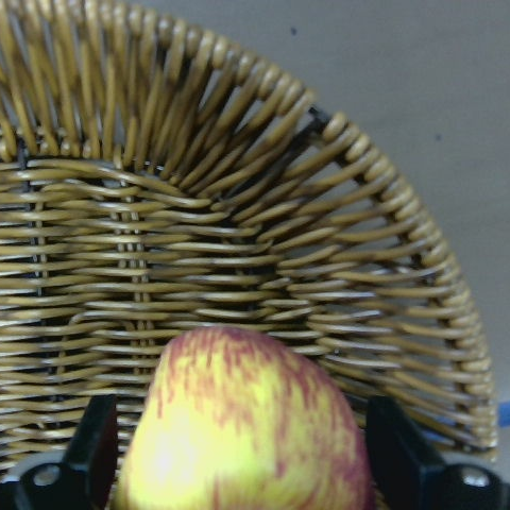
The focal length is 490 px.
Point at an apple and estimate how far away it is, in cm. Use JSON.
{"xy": [247, 427], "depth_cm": 11.1}
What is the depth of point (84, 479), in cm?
10.6
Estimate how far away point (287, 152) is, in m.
0.15
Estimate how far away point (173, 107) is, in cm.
14.3
